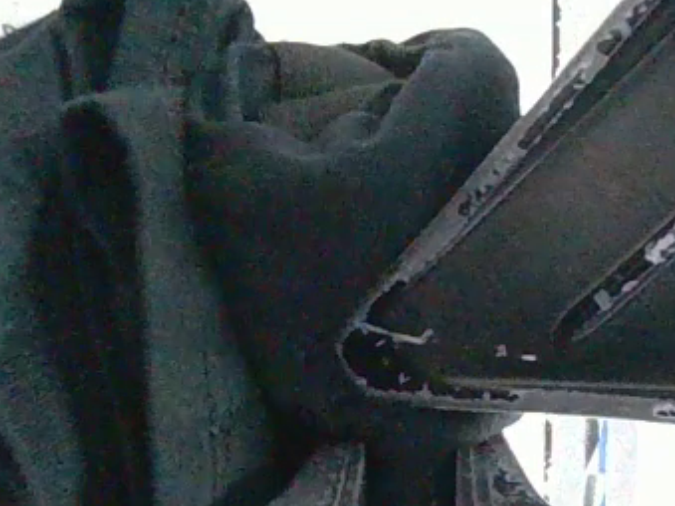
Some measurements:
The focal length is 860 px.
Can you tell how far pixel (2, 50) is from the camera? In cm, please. 11.7
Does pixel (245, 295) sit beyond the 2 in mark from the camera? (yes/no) Yes
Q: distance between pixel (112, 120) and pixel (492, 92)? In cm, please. 5.2
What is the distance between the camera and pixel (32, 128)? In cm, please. 12.1
